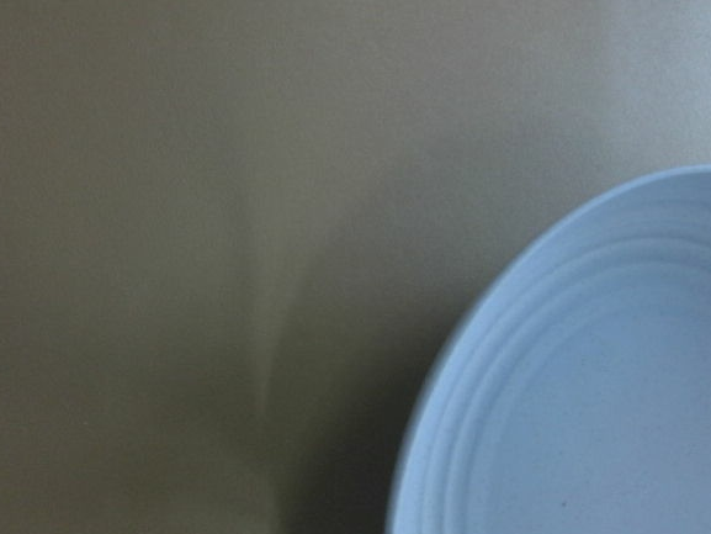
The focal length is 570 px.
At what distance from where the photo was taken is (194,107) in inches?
7.06

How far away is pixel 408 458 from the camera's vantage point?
171mm

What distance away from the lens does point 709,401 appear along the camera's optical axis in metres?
0.219

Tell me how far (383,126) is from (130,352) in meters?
0.112

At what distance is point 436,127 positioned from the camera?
0.208 meters

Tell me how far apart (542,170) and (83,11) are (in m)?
0.167

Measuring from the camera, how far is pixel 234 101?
0.184m

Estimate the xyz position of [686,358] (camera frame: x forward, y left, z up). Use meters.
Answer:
(0.216, -0.124, -0.034)

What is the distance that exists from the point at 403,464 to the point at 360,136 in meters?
0.108

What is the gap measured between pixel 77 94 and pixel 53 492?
115mm

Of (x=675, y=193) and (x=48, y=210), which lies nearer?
(x=48, y=210)

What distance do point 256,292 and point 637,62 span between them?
18.7 centimetres

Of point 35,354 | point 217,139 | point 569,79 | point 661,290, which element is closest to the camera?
point 35,354

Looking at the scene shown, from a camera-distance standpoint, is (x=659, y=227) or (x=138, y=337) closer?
(x=138, y=337)

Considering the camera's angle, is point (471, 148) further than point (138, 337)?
Yes

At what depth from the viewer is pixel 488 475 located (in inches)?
7.39

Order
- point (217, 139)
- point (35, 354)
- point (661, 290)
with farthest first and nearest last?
1. point (661, 290)
2. point (217, 139)
3. point (35, 354)

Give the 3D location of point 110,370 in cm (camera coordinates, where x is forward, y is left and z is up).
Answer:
(16.7, 7.2, -3.0)

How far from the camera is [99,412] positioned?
0.165 meters

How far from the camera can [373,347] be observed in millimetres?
195

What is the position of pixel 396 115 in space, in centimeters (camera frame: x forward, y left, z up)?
(20.3, -1.4, 5.4)

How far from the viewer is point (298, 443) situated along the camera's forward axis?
18.4 cm

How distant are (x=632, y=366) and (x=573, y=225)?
6.6cm
